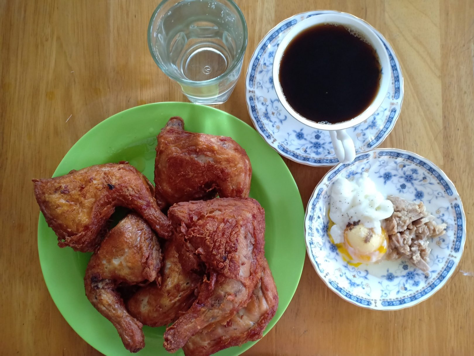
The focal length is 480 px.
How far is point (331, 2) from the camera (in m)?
0.488
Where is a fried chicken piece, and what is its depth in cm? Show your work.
Position in the image: (220, 257)
Edges: (178, 349), (231, 198)
Span in pixels = sqrt((231 - 178)^2 + (349 - 198)^2) = 160 px
Real span ≈ 12.8 cm
Distance = focal length * real span / span in pixels = 480 * 12.8 / 160 = 38.4 cm
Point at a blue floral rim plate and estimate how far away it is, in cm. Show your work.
Position in the image: (389, 274)
Edges: (350, 301), (428, 161)
Span in pixels = sqrt((428 - 350)^2 + (301 - 161)^2) = 160 px
Real span ≈ 15.5 cm
Distance = focal length * real span / span in pixels = 480 * 15.5 / 160 = 46.5 cm
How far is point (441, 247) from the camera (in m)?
0.474
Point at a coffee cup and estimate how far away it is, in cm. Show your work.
Position in the image: (379, 97)
Edges: (329, 14), (346, 162)
Span in pixels = sqrt((346 - 329)^2 + (162 - 14)^2) = 149 px
Real span ≈ 12.7 cm
Distance = focal length * real span / span in pixels = 480 * 12.7 / 149 = 40.9 cm
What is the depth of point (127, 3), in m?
0.487
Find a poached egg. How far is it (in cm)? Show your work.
Position in the image: (358, 219)
Edges: (353, 180), (365, 262)
Span in pixels = sqrt((365 - 353)^2 + (262 - 180)^2) = 83 px
Real span ≈ 8.0 cm
Distance = focal length * real span / span in pixels = 480 * 8.0 / 83 = 46.3 cm
